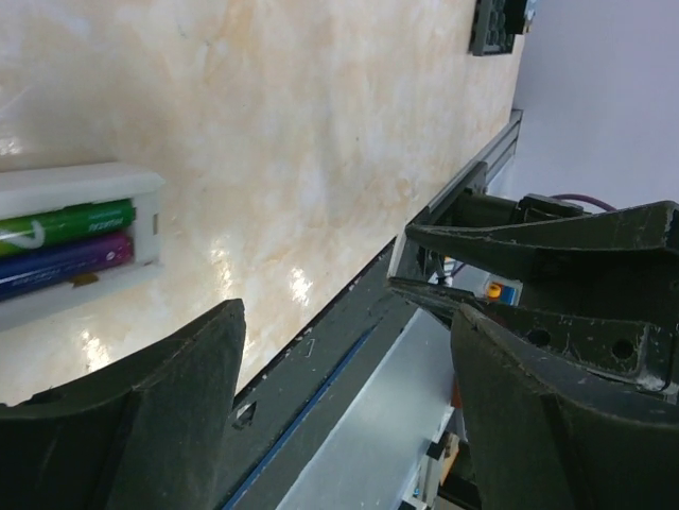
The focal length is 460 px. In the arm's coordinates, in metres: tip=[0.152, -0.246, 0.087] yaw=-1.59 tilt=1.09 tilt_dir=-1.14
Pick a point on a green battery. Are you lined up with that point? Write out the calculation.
Green battery: at (3, 238)
Going straight down, the gripper lands at: (177, 259)
Error right in the picture ~ -0.064 m
Error up in the picture ~ 0.040 m
Picture right, in the arm's axes = (cos(yaw), sin(yaw)) = (cos(-1.59), sin(-1.59)) = (-0.019, -1.000)
Picture up, in the arm's axes = (-sin(yaw), cos(yaw)) = (1.000, -0.019)
Move = error right * picture right + error up * picture up = -0.064 * (-0.019, -1.000) + 0.040 * (1.000, -0.019) = (0.041, 0.063) m
Target = tip + move = (0.152, -0.246) + (0.041, 0.063) = (0.193, -0.183) m
Length of the move = sqrt(0.041**2 + 0.063**2) = 0.075 m
Lined up (within 0.02 m)? 0.075 >= 0.02, so no
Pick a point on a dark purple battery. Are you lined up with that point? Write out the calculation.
Dark purple battery: at (3, 278)
Going straight down, the gripper lands at: (177, 259)
Error right in the picture ~ -0.067 m
Error up in the picture ~ 0.030 m (measured parallel to the ground, though from here the point appears below the landing spot)
Picture right, in the arm's axes = (cos(yaw), sin(yaw)) = (cos(-1.59), sin(-1.59)) = (-0.019, -1.000)
Picture up, in the arm's axes = (-sin(yaw), cos(yaw)) = (1.000, -0.019)
Move = error right * picture right + error up * picture up = -0.067 * (-0.019, -1.000) + 0.030 * (1.000, -0.019) = (0.031, 0.066) m
Target = tip + move = (0.152, -0.246) + (0.031, 0.066) = (0.183, -0.180) m
Length of the move = sqrt(0.031**2 + 0.066**2) = 0.073 m
Lined up (within 0.02 m)? 0.073 >= 0.02, so no
